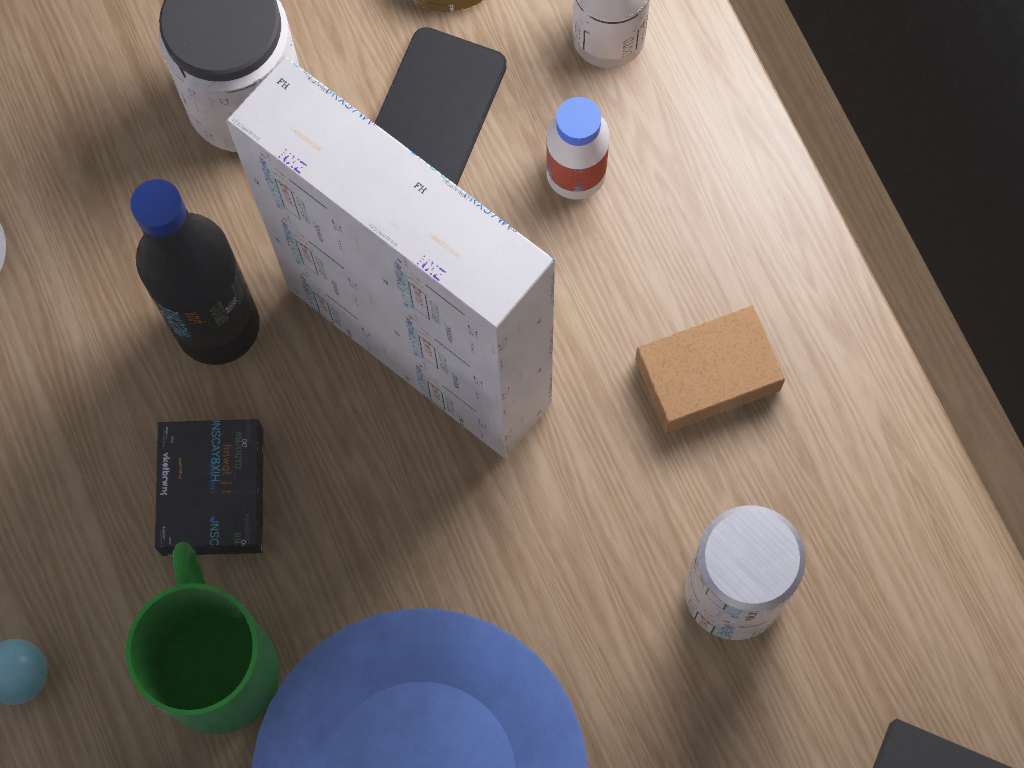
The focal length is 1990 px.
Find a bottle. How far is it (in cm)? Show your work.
Pixel: (577, 149)
Opposite edges: (547, 146), (607, 149)
Size in pixels = sqrt((607 - 547)^2 + (149 - 146)^2) = 60 px
True size ≈ 4.1 cm
Depth = focal length * true size / size in pixels = 1990 * 4.1 / 60 = 136.0 cm
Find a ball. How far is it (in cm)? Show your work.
Pixel: (21, 671)
Opposite edges: (23, 702), (24, 640)
Size in pixels = sqrt((24 - 23)^2 + (702 - 640)^2) = 62 px
True size ≈ 4.0 cm
Depth = focal length * true size / size in pixels = 1990 * 4.0 / 62 = 128.4 cm
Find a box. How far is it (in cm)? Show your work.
Pixel: (709, 369)
Opposite edges: (648, 391), (770, 346)
Size in pixels = sqrt((770 - 648)^2 + (391 - 346)^2) = 130 px
True size ≈ 9.0 cm
Depth = focal length * true size / size in pixels = 1990 * 9.0 / 130 = 137.8 cm
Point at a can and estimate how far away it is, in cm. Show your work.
Pixel: (744, 572)
Opposite edges: (695, 554), (793, 591)
Size in pixels = sqrt((793 - 695)^2 + (591 - 554)^2) = 105 px
True size ≈ 6.4 cm
Depth = focal length * true size / size in pixels = 1990 * 6.4 / 105 = 121.3 cm
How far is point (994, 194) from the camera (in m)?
1.80
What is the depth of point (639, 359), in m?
1.36
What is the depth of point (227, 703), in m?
1.21
